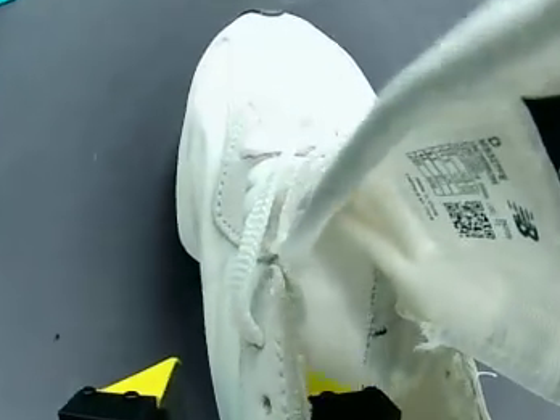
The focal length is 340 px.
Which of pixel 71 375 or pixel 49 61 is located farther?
pixel 49 61

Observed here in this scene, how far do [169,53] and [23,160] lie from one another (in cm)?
10.9

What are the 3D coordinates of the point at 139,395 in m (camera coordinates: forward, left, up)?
(0.078, 0.038, -0.051)

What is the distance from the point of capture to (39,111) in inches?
6.41

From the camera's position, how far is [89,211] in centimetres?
15.8

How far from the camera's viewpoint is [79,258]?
0.152 metres

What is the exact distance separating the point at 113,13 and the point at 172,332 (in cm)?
20.9

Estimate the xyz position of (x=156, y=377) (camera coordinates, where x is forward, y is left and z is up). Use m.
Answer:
(0.091, 0.037, -0.052)

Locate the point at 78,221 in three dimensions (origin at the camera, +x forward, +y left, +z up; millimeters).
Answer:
(156, 105, -5)

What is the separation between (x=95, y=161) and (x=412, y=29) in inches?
9.47

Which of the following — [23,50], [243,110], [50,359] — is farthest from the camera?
[23,50]

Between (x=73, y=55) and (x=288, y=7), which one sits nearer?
(x=73, y=55)

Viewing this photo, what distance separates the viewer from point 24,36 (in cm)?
17.1

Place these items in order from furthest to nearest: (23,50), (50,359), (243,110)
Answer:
(23,50) > (50,359) > (243,110)

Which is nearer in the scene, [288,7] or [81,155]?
[81,155]

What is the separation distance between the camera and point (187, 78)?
0.598 ft

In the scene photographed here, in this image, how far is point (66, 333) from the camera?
5.62 inches

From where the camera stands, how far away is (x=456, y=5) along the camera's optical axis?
0.803 feet

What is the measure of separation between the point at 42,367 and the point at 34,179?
107mm

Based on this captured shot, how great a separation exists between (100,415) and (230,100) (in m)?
0.105

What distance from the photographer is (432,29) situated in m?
0.228

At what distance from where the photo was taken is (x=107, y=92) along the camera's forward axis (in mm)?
172
